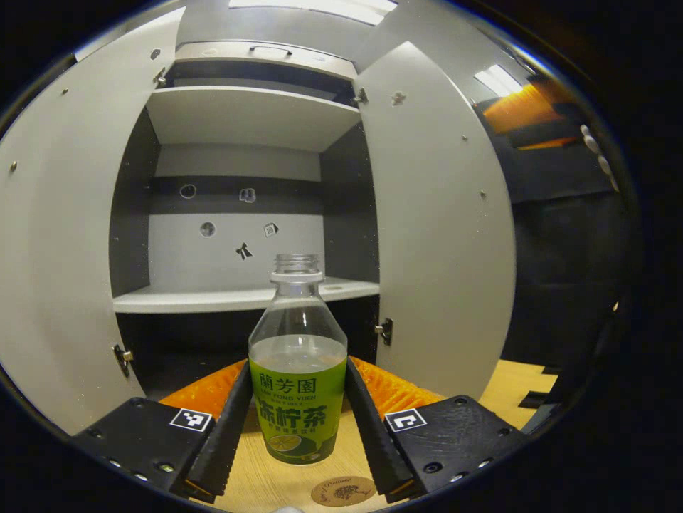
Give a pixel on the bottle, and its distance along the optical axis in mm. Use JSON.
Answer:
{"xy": [298, 356], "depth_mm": 101}

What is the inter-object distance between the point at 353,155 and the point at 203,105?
36.0 centimetres

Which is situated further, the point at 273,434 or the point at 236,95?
the point at 236,95

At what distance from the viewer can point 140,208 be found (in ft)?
1.103

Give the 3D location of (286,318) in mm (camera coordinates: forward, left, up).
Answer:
(112, 28, -37)

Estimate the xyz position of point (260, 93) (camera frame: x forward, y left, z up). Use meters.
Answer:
(0.317, 0.137, 0.362)

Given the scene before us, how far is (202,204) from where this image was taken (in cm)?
48.0

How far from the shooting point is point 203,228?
48.4cm

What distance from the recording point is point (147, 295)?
11.29 inches

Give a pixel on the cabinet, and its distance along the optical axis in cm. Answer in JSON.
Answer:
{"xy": [237, 117], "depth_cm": 38.6}

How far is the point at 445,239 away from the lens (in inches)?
11.77

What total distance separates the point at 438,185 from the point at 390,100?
0.234 metres

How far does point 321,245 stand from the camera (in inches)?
25.72

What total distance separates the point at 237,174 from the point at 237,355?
52.7cm

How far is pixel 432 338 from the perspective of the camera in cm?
31.4

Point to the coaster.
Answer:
[342,491]

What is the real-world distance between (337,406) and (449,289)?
9.54 inches

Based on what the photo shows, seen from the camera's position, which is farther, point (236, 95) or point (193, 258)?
point (193, 258)

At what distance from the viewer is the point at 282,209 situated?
1.937 feet

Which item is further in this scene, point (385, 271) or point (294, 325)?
point (385, 271)
